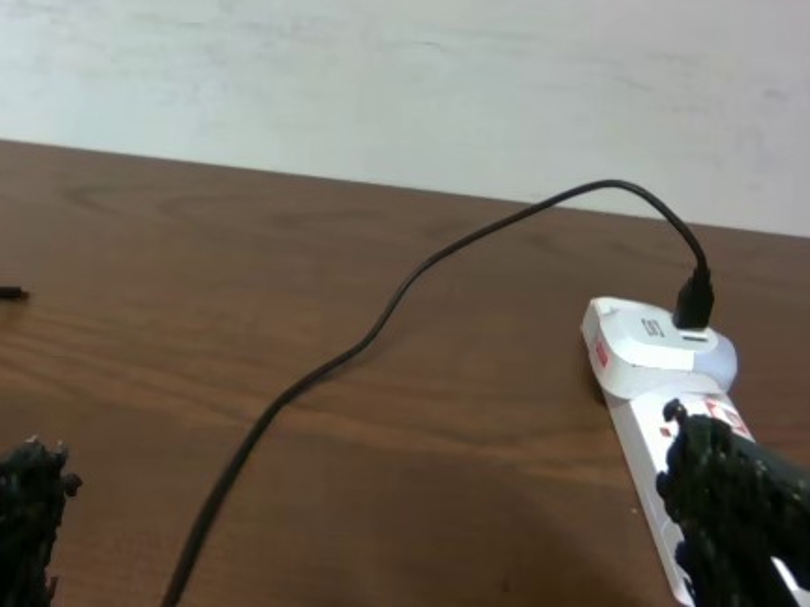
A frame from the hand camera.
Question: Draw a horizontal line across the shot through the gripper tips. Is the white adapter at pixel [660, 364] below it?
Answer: No.

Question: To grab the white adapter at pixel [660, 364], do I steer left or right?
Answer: Right.

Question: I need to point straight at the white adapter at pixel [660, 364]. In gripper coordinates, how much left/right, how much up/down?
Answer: 16.1 centimetres to the right and 10.3 centimetres down.

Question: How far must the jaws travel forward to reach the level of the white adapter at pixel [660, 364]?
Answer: 19.1 centimetres.

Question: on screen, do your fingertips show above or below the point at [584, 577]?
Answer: Above.

